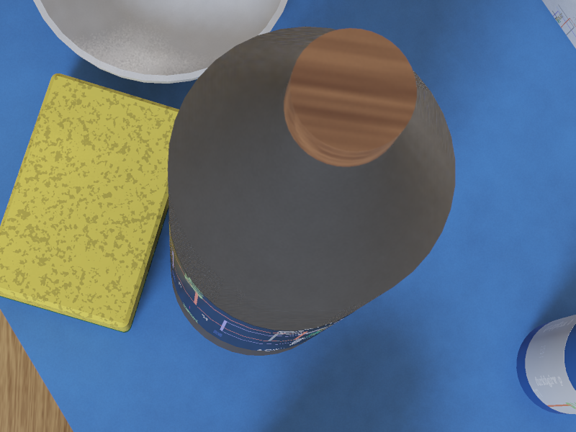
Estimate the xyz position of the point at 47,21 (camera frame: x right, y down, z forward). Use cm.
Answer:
(-11.4, -9.2, 52.9)

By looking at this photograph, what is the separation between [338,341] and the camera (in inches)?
22.19

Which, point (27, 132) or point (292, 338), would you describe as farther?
point (27, 132)

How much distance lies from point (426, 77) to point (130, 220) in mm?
178

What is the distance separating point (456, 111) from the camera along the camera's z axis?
0.59m

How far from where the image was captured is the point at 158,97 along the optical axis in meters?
0.58

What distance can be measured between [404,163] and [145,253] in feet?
0.83

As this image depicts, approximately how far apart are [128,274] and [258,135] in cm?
24.7

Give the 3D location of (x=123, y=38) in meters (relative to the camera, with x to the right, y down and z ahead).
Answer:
(-0.085, -0.091, 0.575)

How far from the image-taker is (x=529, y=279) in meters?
0.58

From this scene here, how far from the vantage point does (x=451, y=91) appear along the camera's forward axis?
59.4cm

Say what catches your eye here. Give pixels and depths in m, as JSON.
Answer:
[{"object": "sponge", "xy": [88, 204], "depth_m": 0.529}]

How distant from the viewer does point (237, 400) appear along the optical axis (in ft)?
1.81

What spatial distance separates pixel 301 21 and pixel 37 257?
18.8cm

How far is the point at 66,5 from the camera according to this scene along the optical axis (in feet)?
1.84

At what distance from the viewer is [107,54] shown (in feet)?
1.83

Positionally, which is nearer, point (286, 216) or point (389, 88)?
point (389, 88)
